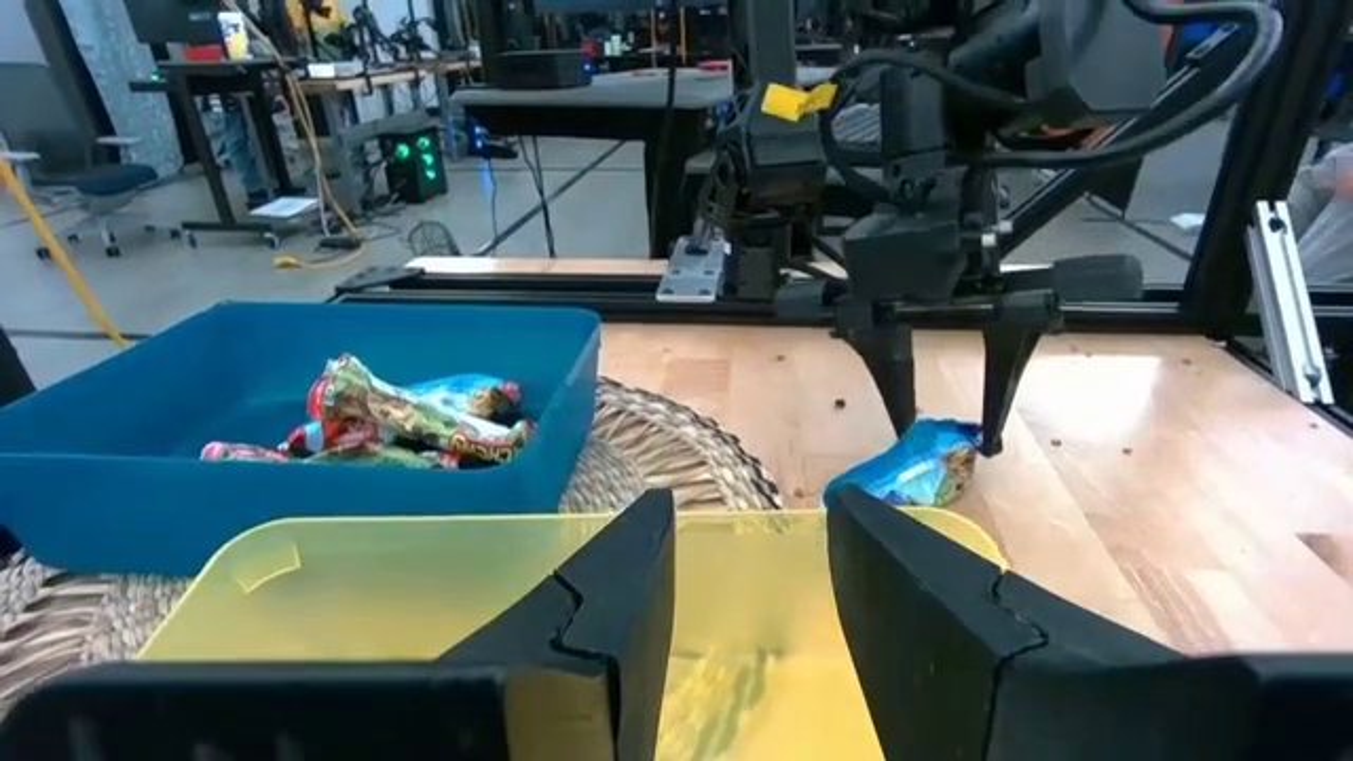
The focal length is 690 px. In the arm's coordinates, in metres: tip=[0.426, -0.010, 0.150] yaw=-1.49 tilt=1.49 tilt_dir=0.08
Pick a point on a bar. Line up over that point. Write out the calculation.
Bar: pixel (912, 459)
Going straight down, the gripper lands: below the image
Gap right in the image ≈ 0.101 m
Gap up in the image ≈ 0.199 m
Image right, in the arm's axes = (cos(yaw), sin(yaw)) = (cos(-1.49), sin(-1.49)) = (0.081, -0.997)
Image up, in the arm's axes = (-sin(yaw), cos(yaw)) = (0.997, 0.081)
Move = gap right × image right + gap up × image up = 0.101 × (0.081, -0.997) + 0.199 × (0.997, 0.081) = (0.207, -0.085) m
Target = tip + move = (0.426, -0.010) + (0.207, -0.085) = (0.633, -0.095) m
Distance to move = √(0.207² + (-0.085)²) = 0.224 m
Lined up to begin with (within 0.02 m)? 0.224 ≥ 0.02, so no
